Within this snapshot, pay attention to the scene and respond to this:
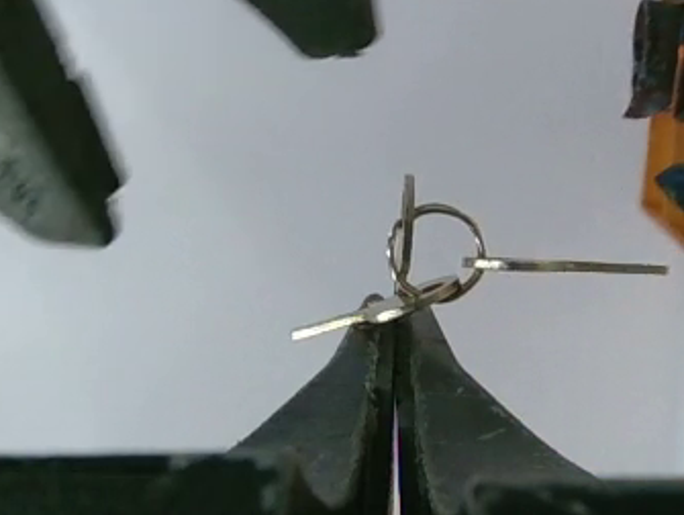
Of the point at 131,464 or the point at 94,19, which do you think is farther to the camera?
the point at 94,19

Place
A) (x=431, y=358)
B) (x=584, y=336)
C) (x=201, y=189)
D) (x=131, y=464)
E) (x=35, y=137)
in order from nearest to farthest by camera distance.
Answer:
(x=131, y=464), (x=35, y=137), (x=431, y=358), (x=584, y=336), (x=201, y=189)

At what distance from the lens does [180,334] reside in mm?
733

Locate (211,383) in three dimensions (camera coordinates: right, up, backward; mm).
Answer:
(-116, -112, -730)

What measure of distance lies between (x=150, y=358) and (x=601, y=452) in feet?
1.34

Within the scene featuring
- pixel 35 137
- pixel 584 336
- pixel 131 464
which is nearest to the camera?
pixel 131 464

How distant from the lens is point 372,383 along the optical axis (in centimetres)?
10.3

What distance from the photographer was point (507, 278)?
694mm

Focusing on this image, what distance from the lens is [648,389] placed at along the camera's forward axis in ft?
2.22

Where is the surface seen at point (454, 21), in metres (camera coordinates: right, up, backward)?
(0.101, 0.211, -0.700)

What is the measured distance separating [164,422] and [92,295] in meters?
0.13

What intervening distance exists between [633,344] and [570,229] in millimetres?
113

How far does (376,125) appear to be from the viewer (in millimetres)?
709

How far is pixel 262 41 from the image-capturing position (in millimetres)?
722

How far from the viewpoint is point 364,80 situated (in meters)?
0.71

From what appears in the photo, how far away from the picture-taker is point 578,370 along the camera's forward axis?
2.249 ft

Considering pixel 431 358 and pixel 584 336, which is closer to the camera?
pixel 431 358

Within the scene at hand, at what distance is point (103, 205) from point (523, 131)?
25.59 inches

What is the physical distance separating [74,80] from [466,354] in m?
0.65

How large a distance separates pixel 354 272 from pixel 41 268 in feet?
0.94

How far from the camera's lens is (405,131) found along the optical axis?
0.71 m

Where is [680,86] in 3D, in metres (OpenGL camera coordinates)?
(0.207, 0.104, -0.468)
